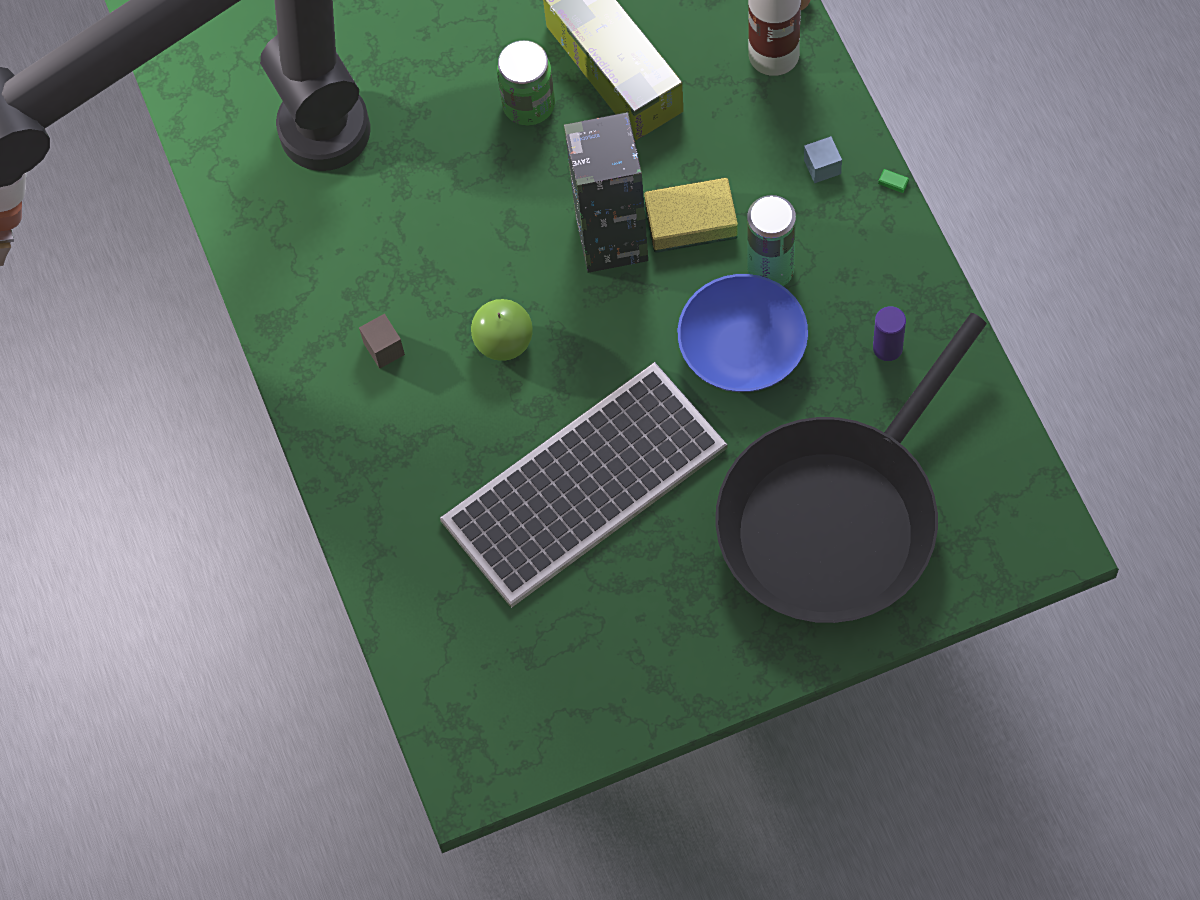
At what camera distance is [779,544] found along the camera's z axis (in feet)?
9.943

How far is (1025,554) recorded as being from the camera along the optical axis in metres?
3.016

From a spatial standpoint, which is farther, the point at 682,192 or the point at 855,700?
the point at 855,700

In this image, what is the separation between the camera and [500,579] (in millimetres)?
3020

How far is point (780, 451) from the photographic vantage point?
305.7cm

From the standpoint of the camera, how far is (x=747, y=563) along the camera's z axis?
3.024 m

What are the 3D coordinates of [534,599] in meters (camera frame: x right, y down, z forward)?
(-0.071, 0.163, 3.024)

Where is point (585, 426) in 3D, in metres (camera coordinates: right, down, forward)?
(-0.016, -0.026, 3.084)

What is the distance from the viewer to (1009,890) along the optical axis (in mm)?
3480

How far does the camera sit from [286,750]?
3.602 meters

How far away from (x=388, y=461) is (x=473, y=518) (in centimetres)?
12.5

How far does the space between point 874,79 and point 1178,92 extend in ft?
1.405

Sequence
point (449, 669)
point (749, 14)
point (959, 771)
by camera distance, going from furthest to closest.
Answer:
point (959, 771)
point (749, 14)
point (449, 669)

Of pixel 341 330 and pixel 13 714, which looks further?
pixel 13 714

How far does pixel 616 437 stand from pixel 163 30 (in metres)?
0.661

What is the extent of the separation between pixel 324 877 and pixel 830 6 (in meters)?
1.448

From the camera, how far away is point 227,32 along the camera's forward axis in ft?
10.935
